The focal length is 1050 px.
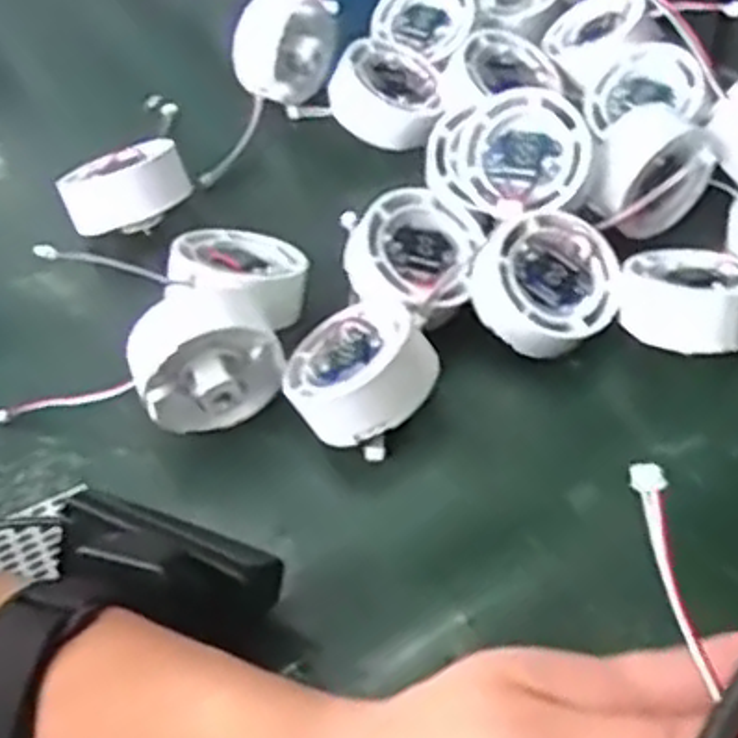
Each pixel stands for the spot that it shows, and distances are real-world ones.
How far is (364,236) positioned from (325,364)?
0.060 m

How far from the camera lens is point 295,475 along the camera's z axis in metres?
0.395

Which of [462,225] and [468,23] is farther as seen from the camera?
[468,23]

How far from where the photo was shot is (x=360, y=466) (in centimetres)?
39.5

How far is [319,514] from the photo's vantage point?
0.381 metres

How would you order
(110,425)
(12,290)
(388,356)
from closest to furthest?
(388,356)
(110,425)
(12,290)

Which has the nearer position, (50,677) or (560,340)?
(50,677)

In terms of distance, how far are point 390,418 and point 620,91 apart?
21.1 centimetres

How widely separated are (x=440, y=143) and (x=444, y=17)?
114 mm

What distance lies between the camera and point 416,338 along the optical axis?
0.385m

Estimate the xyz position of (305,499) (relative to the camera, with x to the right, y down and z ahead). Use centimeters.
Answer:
(-2.3, 4.8, 38.7)

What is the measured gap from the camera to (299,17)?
52.1 cm

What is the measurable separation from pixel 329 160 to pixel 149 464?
196mm

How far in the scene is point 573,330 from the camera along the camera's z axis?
40.4cm

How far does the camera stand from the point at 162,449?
411mm

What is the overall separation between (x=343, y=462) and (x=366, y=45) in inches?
8.71

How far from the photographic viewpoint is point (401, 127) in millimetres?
496

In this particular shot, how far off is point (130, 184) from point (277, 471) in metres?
0.159

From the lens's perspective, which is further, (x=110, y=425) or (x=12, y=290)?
(x=12, y=290)

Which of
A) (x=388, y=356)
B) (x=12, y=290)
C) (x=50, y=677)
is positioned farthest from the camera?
(x=12, y=290)

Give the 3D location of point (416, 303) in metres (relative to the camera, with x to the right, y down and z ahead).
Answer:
(0.019, -0.026, 0.415)

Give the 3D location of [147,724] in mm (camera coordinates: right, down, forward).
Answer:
(-55, 88, 267)

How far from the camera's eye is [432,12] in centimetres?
53.7
